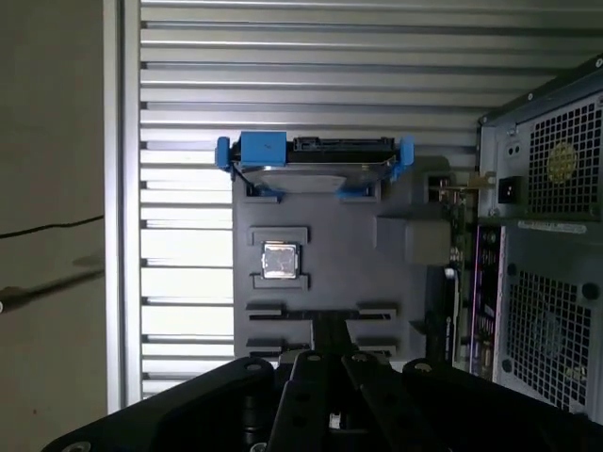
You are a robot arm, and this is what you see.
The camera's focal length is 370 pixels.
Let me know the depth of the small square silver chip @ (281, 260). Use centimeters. 35.9
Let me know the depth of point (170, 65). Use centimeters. 37.0
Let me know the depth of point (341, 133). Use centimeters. 37.3
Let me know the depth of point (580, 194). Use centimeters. 25.4
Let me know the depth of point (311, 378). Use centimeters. 10.4
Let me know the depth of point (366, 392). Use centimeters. 9.6
